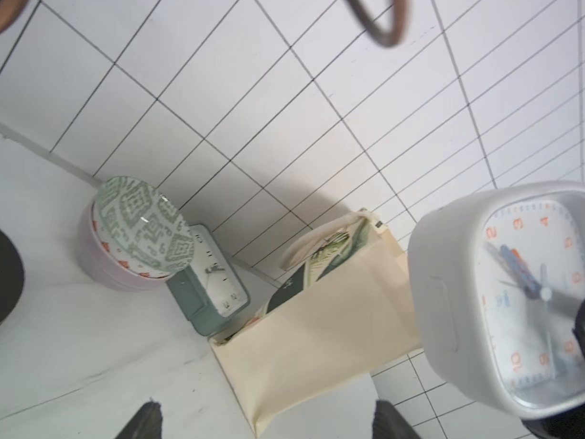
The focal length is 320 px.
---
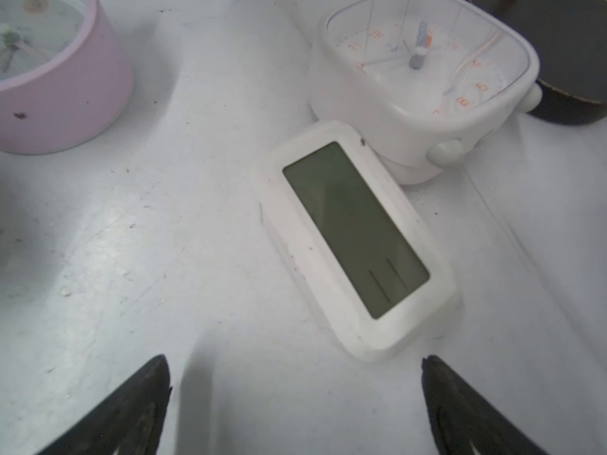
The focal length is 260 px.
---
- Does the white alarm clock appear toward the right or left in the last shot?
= right
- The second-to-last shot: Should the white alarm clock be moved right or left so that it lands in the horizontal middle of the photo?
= left
